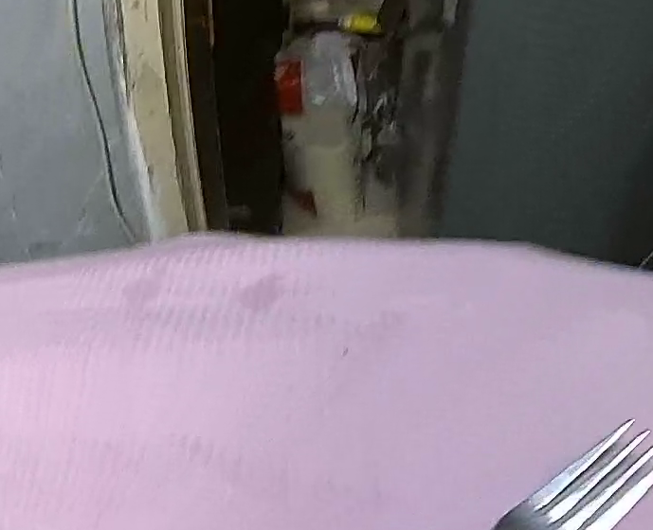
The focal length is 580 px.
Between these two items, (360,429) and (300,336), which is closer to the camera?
(360,429)

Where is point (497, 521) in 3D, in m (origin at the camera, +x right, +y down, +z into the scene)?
(0.048, 0.074, 0.151)

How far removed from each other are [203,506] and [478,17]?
80.6cm

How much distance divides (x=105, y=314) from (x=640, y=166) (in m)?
0.973

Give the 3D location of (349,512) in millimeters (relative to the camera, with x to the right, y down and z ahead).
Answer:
(5, 70, 156)

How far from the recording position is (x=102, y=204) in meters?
0.597

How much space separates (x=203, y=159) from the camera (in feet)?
2.144

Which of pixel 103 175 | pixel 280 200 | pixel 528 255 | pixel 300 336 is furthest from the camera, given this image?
pixel 280 200

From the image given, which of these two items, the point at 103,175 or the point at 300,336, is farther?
the point at 103,175

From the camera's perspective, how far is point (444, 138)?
0.962 metres

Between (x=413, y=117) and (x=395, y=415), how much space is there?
111.5cm

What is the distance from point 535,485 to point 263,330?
0.108 metres

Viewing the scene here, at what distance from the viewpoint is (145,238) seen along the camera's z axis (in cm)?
63.0

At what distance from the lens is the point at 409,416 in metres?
0.181

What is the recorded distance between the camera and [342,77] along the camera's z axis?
1.375m

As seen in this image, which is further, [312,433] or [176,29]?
[176,29]

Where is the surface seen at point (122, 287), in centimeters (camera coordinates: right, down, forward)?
(-8.4, 0.5, 23.1)

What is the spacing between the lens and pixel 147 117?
0.550 m

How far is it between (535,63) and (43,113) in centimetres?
67.8

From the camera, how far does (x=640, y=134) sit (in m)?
0.895

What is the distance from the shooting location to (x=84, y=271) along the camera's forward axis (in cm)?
24.3

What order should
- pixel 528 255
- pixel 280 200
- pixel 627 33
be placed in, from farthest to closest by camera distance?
pixel 280 200, pixel 627 33, pixel 528 255

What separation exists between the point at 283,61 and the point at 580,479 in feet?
4.385
